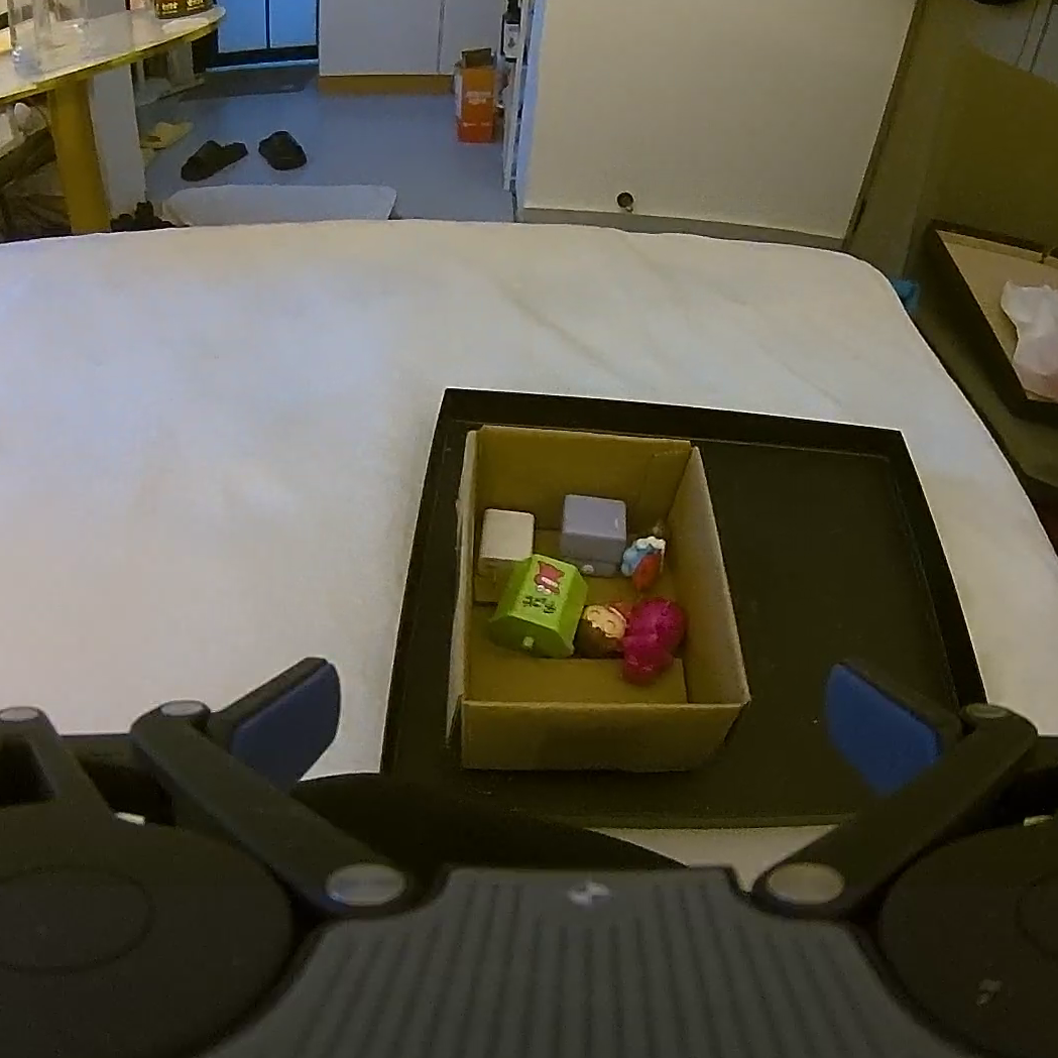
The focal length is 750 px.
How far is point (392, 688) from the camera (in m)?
0.435
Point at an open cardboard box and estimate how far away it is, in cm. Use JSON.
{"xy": [595, 717], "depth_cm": 37.0}
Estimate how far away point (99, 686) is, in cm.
41.5
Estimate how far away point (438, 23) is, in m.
2.395
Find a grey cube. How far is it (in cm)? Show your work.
Pixel: (595, 525)
Edge pixels: (590, 574), (597, 497)
Apparent size = sqrt((597 - 590)**2 + (574 - 497)**2) = 77 px
Physical size ~ 5.3 cm
Depth = focal length * physical size / apparent size = 750 * 5.3 / 77 = 51.6 cm
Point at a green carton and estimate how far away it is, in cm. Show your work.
Pixel: (540, 606)
Edge pixels: (528, 653), (550, 557)
Apparent size = sqrt((550 - 528)**2 + (653 - 557)**2) = 98 px
Physical size ~ 6.2 cm
Depth = focal length * physical size / apparent size = 750 * 6.2 / 98 = 47.4 cm
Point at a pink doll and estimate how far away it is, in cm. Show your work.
Pixel: (640, 633)
Edge pixels: (640, 684), (665, 599)
Apparent size = sqrt((665 - 640)**2 + (684 - 599)**2) = 89 px
Physical size ~ 5.7 cm
Depth = focal length * physical size / apparent size = 750 * 5.7 / 89 = 48.0 cm
